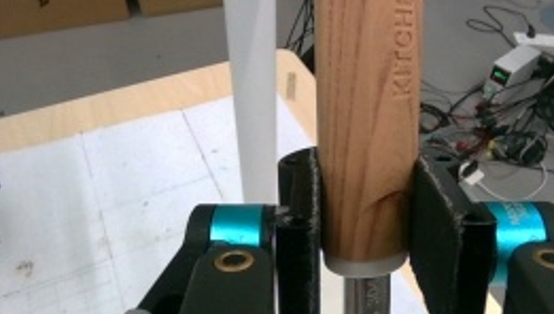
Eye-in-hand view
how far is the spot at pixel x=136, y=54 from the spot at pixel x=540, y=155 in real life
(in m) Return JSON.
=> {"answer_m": 1.48}
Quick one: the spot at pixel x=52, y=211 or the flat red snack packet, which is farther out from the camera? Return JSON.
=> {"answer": null}
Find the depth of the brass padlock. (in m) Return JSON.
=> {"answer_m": null}
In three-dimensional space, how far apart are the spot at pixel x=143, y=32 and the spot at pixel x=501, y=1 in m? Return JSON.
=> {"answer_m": 1.67}
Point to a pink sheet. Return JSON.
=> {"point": null}
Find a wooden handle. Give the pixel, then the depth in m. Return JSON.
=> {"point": [366, 64], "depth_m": 0.09}
